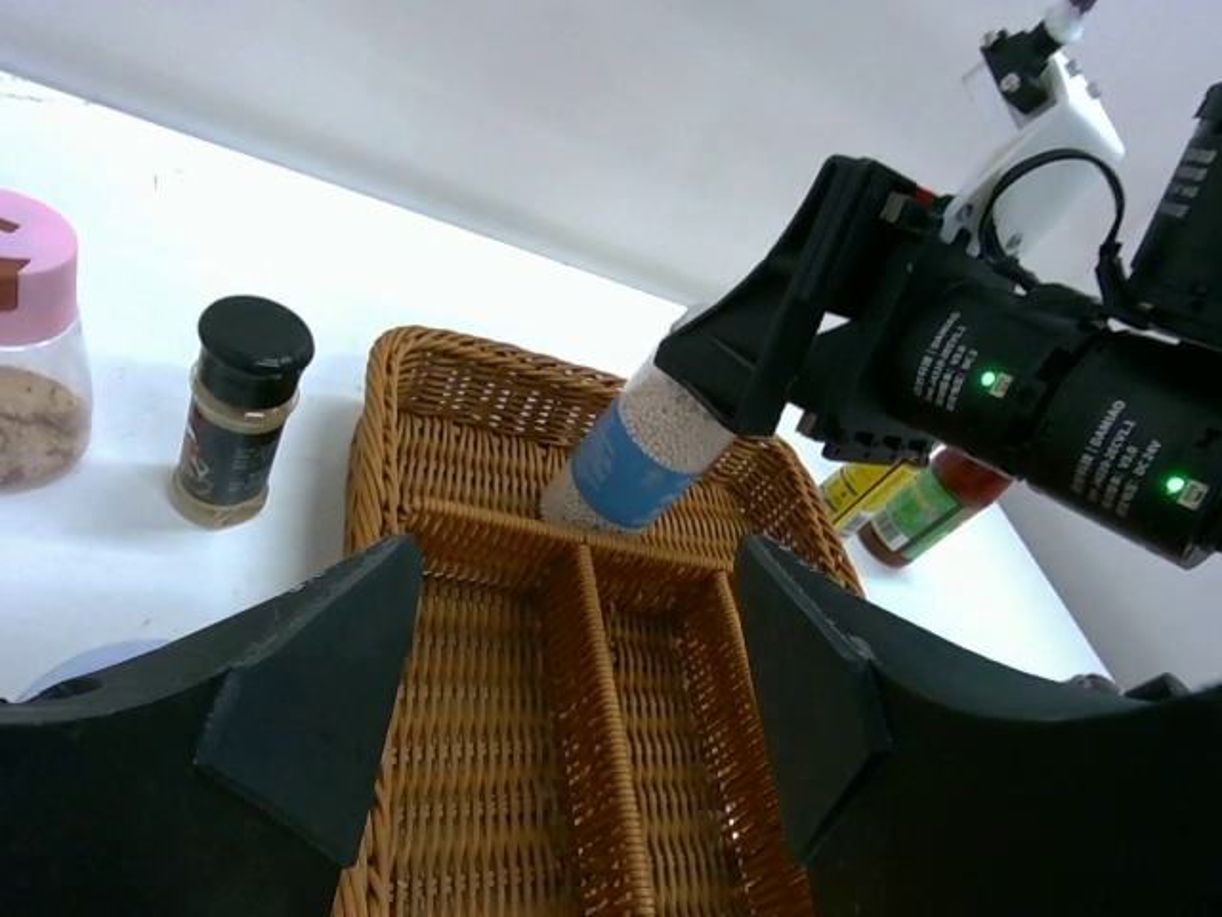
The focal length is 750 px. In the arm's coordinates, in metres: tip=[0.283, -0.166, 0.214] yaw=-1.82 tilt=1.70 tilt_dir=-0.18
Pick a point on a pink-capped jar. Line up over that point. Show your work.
Pink-capped jar: pixel (44, 362)
Where the gripper would land: (313, 869)
Error right in the image: about -0.153 m
Error up in the image: about 0.128 m
Image right, in the arm's axes = (cos(yaw), sin(yaw)) = (cos(-1.82), sin(-1.82)) = (-0.247, -0.969)
Image up, in the arm's axes = (-sin(yaw), cos(yaw)) = (0.969, -0.247)
Move = error right * image right + error up * image up = -0.153 * (-0.247, -0.969) + 0.128 * (0.969, -0.247) = (0.162, 0.117) m
Target = tip + move = (0.283, -0.166) + (0.162, 0.117) = (0.445, -0.049) m
Length of the move = sqrt(0.162^2 + 0.117^2) = 0.200 m
Lined up before moving (within 0.02 m)? 0.200 >= 0.02, so no
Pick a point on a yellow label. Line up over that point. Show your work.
Yellow label: pixel (860, 488)
Where the gripper would land: (313, 869)
Error right in the image: about 0.284 m
Error up in the image: about 0.275 m
Image right, in the arm's axes = (cos(yaw), sin(yaw)) = (cos(-1.82), sin(-1.82)) = (-0.247, -0.969)
Image up, in the arm's axes = (-sin(yaw), cos(yaw)) = (0.969, -0.247)
Move = error right * image right + error up * image up = 0.284 * (-0.247, -0.969) + 0.275 * (0.969, -0.247) = (0.196, -0.343) m
Target = tip + move = (0.283, -0.166) + (0.196, -0.343) = (0.479, -0.509) m
Length of the move = sqrt(0.196^2 + (-0.343)^2) = 0.395 m
Lined up before moving (within 0.02 m)? 0.395 >= 0.02, so no
